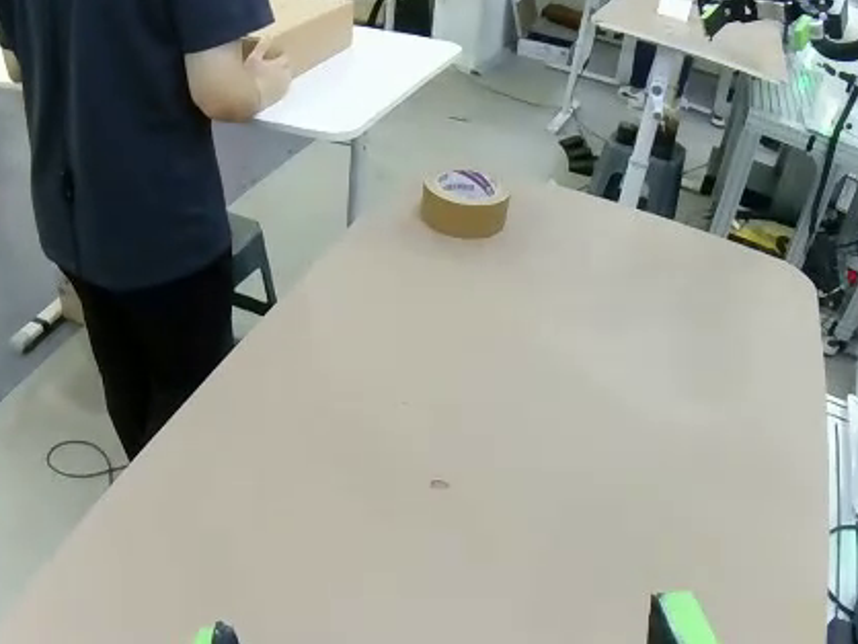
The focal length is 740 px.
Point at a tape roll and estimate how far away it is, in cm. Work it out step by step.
Position in the image: (462, 204)
Endpoints: (419, 204), (508, 204)
Size in the image = 508 - 419 = 89 px
True size ≈ 10.9 cm
Distance = focal length · true size / size in the image = 740 · 10.9 / 89 = 90.6 cm
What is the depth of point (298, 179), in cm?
279.2
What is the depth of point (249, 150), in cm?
293.9
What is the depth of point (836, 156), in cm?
185.4
